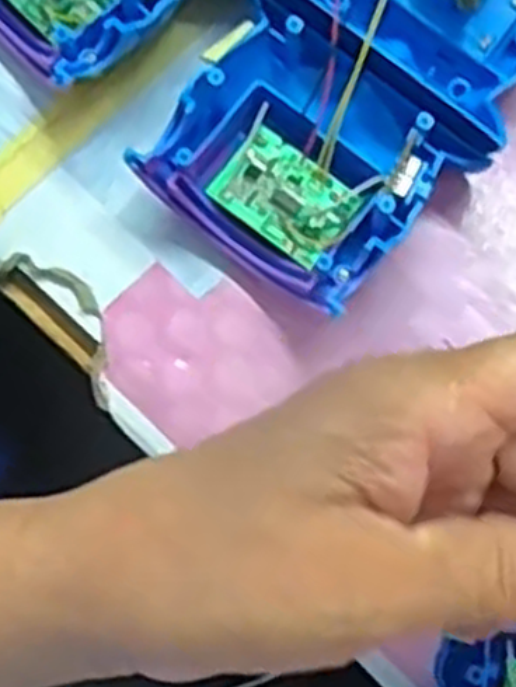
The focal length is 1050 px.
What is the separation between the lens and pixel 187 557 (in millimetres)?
216

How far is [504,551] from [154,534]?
7.4 cm

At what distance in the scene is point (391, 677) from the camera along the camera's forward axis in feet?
1.048

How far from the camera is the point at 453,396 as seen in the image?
0.727ft

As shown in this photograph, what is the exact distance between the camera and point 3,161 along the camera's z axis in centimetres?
36.6

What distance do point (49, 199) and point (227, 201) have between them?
6.3cm

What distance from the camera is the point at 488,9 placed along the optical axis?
0.352 meters

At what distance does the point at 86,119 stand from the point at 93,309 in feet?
0.220

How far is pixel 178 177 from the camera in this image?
34.0cm

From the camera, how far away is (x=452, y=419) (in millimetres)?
220

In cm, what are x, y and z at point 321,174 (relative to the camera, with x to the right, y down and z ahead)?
(2.1, -5.5, 34.5)

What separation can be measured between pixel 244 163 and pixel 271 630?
18.1cm

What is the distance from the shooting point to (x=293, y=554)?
20.9cm

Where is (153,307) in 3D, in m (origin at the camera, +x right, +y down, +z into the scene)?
(-0.035, -0.012, 0.356)

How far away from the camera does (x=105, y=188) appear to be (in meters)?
0.364

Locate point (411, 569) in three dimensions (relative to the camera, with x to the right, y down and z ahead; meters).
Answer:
(0.031, 0.046, 0.210)

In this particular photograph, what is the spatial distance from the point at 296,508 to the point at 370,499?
17 mm

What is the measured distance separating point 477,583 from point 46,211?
0.211m

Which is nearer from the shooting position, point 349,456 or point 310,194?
point 349,456
